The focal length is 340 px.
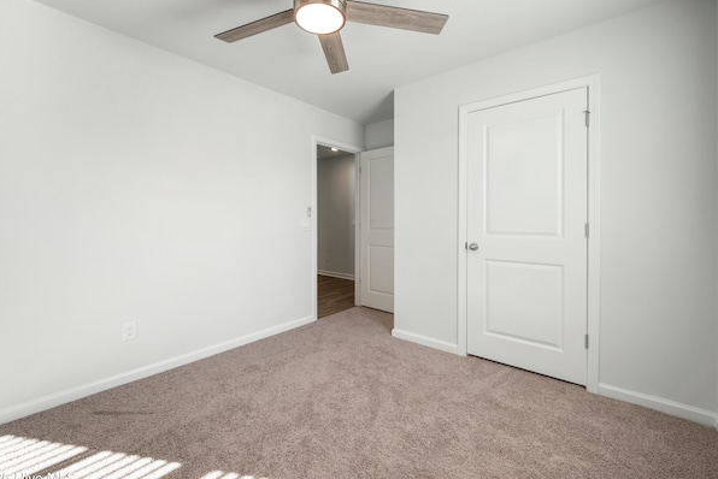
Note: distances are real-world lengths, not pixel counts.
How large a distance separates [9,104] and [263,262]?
1.95 meters

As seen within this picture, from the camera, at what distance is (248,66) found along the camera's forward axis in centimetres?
273

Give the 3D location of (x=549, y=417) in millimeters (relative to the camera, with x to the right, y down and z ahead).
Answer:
(1072, 1000, 1905)

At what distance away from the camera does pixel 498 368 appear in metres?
2.53

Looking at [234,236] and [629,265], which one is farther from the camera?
[234,236]

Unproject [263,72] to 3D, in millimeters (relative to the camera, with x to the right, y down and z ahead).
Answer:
(-807, -1400, 2838)

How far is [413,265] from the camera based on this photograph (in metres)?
3.07

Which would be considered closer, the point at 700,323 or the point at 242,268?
the point at 700,323

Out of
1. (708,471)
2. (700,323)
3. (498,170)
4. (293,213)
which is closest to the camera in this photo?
(708,471)

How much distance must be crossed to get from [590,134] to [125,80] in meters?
3.07

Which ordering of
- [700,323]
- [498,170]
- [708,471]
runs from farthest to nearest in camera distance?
[498,170] > [700,323] > [708,471]

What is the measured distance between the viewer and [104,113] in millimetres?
2155

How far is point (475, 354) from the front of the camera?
2735 mm

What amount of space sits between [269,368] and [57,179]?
181 cm

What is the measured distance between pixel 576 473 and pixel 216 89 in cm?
336

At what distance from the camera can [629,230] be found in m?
2.07

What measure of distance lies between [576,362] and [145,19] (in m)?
3.56

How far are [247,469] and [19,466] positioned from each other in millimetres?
1032

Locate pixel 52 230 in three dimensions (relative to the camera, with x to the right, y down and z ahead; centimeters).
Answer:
(-181, -5, 195)

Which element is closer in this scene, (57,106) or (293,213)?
(57,106)

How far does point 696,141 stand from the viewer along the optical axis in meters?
1.87

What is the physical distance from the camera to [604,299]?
2168mm

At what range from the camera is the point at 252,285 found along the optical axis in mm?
3085
